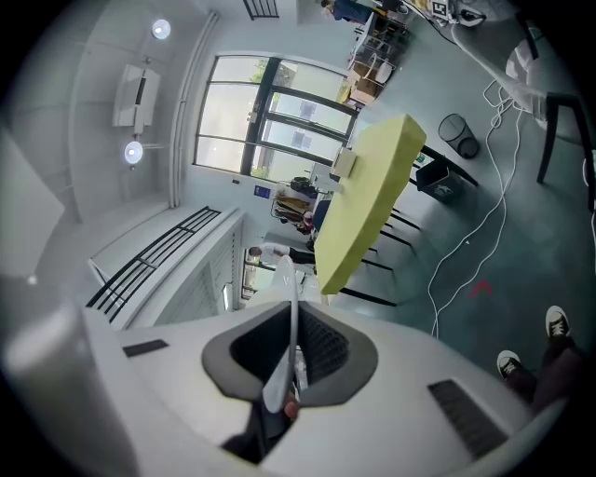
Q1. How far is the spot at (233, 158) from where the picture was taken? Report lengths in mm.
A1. Around 3715 mm.

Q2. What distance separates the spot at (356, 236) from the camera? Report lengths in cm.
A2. Around 70.4 cm.

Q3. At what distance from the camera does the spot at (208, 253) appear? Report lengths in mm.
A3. Around 2499 mm.

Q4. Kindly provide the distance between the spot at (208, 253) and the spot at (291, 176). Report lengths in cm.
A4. Around 298.1 cm.

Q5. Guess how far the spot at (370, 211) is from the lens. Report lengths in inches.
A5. Around 24.8 in.

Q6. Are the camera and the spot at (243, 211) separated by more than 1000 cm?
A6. No.

